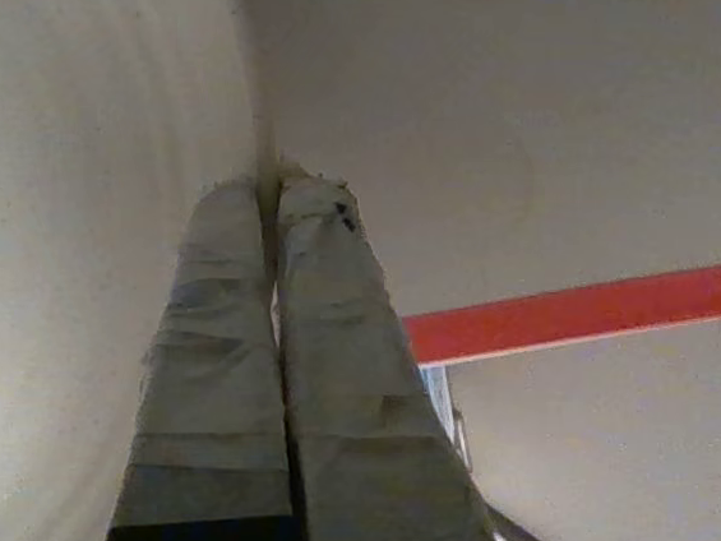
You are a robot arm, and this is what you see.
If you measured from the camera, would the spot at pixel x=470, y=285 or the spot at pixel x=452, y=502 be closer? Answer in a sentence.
The spot at pixel x=452, y=502 is the nearer one.
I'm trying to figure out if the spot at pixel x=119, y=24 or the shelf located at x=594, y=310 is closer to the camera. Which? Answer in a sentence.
The closer one is the spot at pixel x=119, y=24.
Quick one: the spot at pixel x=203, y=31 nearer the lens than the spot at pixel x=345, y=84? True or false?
true
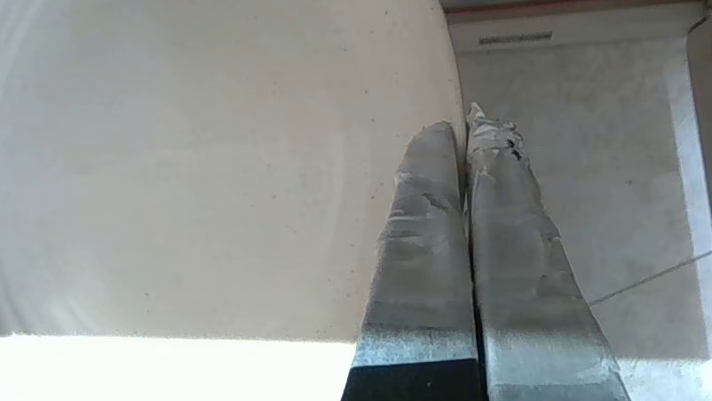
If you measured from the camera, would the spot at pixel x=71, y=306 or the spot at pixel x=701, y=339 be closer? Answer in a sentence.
The spot at pixel x=71, y=306 is the nearer one.
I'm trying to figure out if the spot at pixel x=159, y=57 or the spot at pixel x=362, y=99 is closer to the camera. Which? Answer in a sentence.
The closer one is the spot at pixel x=362, y=99.
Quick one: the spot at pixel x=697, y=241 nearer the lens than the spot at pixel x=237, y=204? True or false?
false
